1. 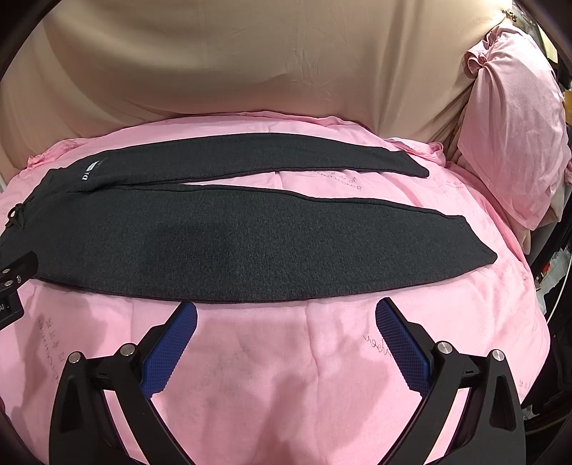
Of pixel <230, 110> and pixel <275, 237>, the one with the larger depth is pixel <230, 110>.
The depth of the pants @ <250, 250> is 20.9 cm.
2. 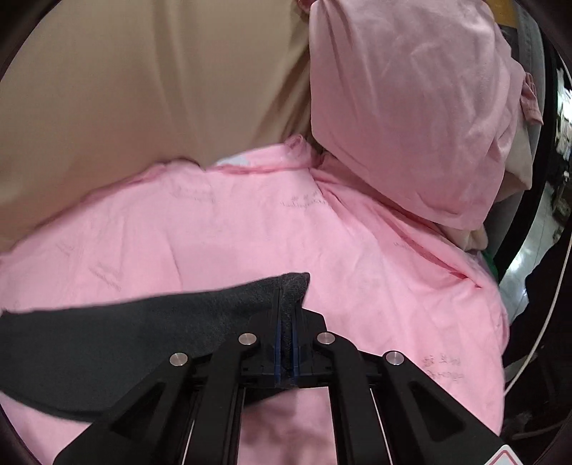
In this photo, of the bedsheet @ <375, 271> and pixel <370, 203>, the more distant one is pixel <370, 203>.
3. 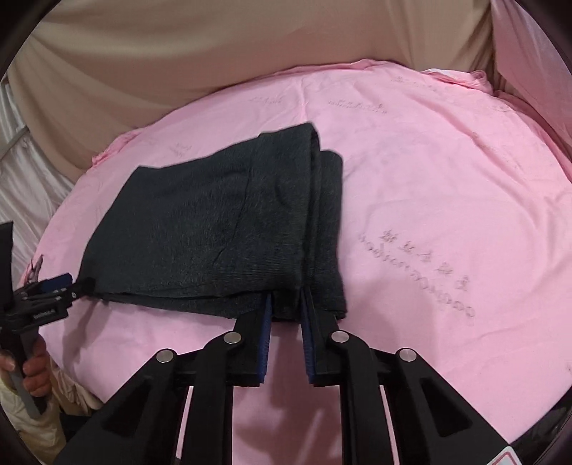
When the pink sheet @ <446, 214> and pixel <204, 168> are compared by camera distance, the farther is pixel <204, 168>.
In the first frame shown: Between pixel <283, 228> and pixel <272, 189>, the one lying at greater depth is pixel <272, 189>.
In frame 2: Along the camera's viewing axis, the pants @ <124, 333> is 16.5 cm out.
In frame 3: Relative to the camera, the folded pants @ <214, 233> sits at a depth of 15.0 cm.
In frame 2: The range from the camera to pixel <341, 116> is 24.5 cm.
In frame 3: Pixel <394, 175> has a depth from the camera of 18.5 cm.
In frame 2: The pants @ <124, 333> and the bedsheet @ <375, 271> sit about 26.2 cm from each other.
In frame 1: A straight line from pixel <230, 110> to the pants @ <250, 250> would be 41.8 cm long.
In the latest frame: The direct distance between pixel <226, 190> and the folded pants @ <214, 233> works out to 4.2 cm.
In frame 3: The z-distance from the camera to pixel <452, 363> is 8.7 cm.
